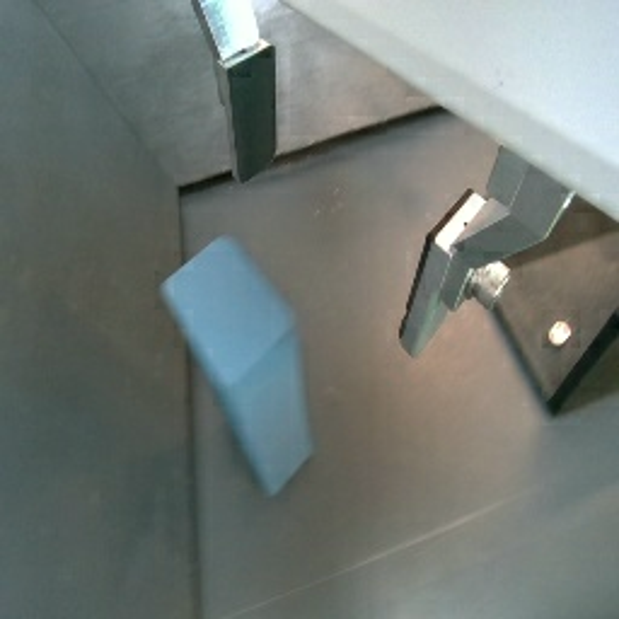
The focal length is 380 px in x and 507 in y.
the spot at pixel column 366, row 97 depth beyond the spot at pixel column 204, row 530: 12.8 centimeters
range the spot at pixel column 148, row 429 to the spot at pixel column 366, row 97: 27.1 centimeters
sensor-to-spot at pixel column 148, row 429 distance: 20.8 centimeters
the spot at pixel column 49, row 81 depth value: 27.5 centimeters
the spot at pixel column 146, row 112 camera range: 32.1 centimeters
the spot at pixel column 201, row 303 camera depth: 14.9 centimeters
the spot at pixel column 168, row 44 z-depth: 31.6 centimeters
